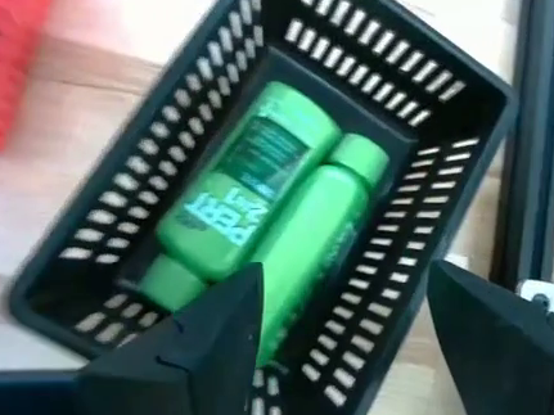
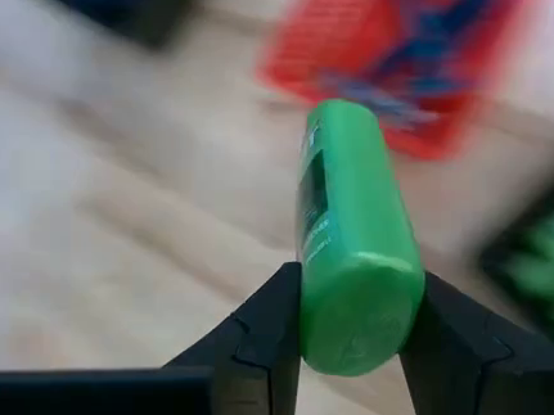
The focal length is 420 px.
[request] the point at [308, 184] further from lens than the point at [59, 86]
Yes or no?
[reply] No.
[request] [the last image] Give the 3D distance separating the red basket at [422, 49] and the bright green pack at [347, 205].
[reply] 195 mm.
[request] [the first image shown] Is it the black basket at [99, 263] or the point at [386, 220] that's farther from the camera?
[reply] The point at [386, 220].
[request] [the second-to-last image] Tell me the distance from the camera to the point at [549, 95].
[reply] 203 mm.
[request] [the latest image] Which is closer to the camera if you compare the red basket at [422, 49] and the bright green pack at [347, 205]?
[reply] The bright green pack.
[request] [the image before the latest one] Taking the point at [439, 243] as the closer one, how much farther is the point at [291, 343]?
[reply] 37 mm.
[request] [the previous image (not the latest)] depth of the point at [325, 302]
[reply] 184 mm.
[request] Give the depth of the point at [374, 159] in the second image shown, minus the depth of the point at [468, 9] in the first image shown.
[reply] -105 mm.
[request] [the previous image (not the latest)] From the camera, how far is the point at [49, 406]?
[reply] 38 mm.
